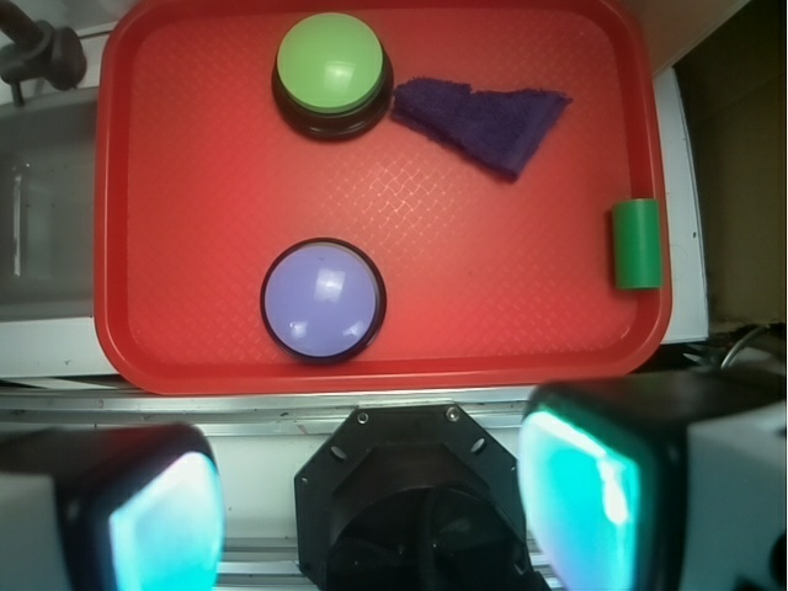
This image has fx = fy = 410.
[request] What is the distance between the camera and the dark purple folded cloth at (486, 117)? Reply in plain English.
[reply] Maybe 28.1 cm.
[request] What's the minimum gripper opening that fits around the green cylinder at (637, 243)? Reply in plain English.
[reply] 3.1 cm wide.
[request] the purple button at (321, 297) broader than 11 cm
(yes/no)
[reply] No
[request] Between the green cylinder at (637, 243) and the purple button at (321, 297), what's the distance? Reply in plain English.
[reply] About 21.9 cm.
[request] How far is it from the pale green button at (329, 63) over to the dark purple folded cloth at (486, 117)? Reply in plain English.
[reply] Approximately 11.4 cm.
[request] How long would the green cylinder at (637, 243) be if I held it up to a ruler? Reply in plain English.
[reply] Roughly 6.2 cm at its longest.
